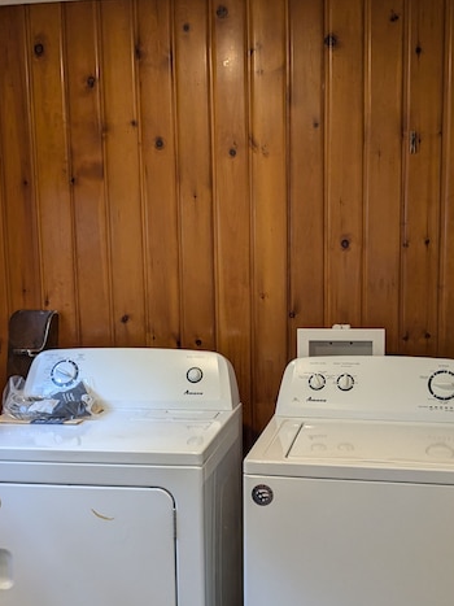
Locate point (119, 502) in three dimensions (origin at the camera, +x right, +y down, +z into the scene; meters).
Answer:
(-0.28, 0.52, 2.29)

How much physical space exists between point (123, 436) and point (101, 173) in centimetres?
102

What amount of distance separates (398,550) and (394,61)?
5.06 ft

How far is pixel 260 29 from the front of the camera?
114 inches

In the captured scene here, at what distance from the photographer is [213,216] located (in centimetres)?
300

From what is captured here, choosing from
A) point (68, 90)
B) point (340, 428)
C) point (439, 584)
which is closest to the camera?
point (439, 584)

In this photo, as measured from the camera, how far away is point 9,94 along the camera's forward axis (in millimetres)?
3093

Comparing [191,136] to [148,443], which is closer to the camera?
[148,443]

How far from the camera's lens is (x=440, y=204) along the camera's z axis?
285 centimetres

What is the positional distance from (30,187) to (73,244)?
245 millimetres

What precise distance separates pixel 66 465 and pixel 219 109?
1.30m

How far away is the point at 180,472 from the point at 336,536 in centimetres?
43

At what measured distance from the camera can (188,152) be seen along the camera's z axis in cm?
299

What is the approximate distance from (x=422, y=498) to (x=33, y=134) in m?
1.83

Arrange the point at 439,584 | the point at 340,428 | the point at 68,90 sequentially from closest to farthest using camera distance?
the point at 439,584 < the point at 340,428 < the point at 68,90

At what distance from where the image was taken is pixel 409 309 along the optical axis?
114 inches

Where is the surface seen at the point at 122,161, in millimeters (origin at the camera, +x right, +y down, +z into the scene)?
(-352, -475, 3041)

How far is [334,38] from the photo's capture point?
2866mm

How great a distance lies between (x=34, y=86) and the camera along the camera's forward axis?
121 inches

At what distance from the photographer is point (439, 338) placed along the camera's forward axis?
288 cm

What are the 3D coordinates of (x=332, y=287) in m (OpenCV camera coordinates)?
(0.35, -0.05, 2.94)

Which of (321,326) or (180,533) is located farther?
(321,326)

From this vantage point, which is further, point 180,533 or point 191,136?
point 191,136
